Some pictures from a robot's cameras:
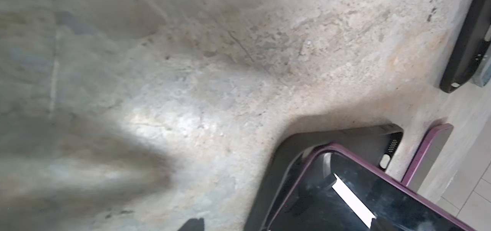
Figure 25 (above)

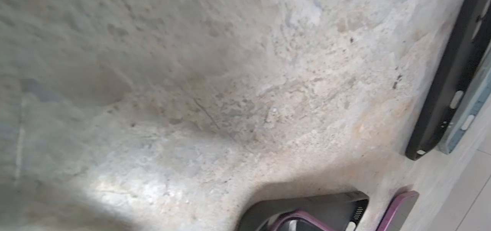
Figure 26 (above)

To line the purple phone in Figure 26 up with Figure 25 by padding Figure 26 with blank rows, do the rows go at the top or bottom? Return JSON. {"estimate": "bottom"}
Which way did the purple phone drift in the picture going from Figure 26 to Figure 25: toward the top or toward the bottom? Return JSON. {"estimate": "toward the top"}
